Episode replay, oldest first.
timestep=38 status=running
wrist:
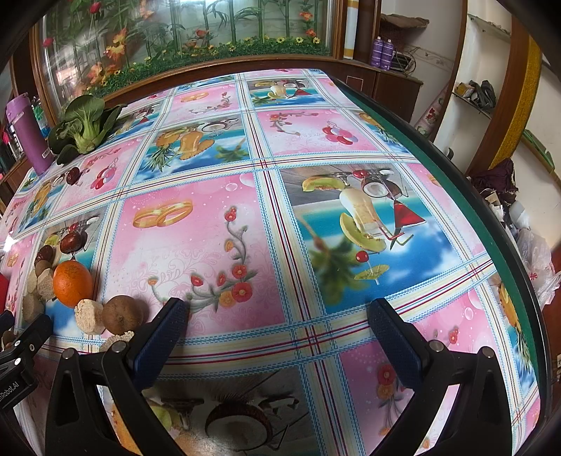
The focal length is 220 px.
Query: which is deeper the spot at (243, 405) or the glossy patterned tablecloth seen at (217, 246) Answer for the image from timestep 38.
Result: The glossy patterned tablecloth seen at (217, 246).
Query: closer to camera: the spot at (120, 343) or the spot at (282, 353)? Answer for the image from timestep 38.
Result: The spot at (120, 343).
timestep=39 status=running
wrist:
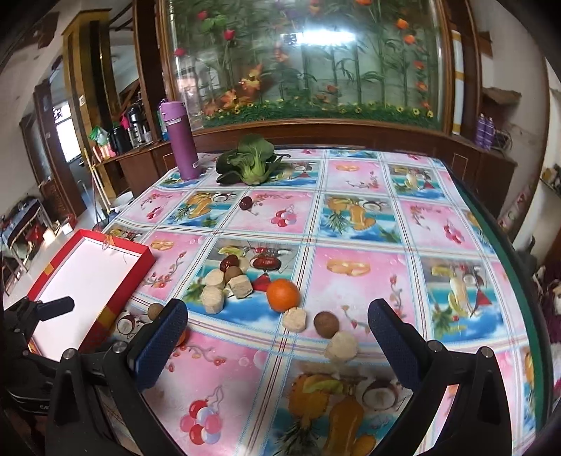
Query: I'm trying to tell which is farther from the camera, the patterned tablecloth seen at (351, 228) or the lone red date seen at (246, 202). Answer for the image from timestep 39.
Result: The lone red date.
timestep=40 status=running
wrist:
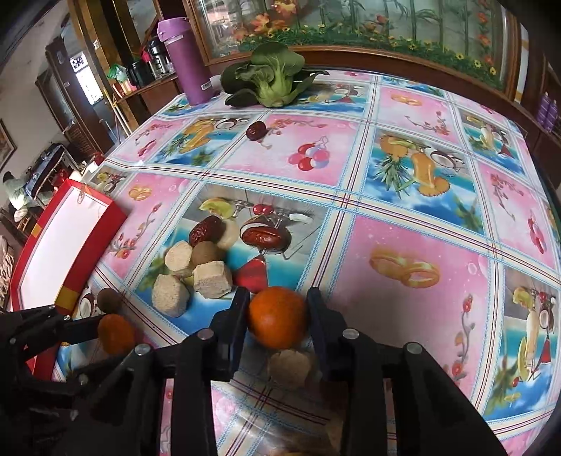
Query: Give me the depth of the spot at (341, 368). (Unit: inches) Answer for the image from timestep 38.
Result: 3.6 inches.
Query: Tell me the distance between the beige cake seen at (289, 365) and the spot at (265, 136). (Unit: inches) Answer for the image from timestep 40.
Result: 9.2 inches.
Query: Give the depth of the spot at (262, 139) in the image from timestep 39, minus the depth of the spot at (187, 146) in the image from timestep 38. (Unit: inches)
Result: 8.8 inches.
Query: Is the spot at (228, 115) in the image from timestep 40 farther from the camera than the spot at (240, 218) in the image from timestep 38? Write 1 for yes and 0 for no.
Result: 1
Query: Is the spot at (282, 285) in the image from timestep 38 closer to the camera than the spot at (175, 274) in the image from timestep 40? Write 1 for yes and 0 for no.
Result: 1
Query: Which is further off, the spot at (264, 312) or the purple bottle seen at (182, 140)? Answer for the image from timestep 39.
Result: The purple bottle seen at (182, 140).
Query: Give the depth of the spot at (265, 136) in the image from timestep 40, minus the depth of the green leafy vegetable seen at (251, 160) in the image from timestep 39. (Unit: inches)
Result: -6.9 inches.
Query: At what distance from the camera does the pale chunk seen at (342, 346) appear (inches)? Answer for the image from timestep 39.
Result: 6.4 inches.
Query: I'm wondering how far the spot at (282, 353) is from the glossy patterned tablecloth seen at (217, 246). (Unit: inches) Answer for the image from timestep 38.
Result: 3.0 inches.
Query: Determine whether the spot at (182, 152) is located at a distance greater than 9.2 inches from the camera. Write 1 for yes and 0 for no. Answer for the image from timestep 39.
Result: 1
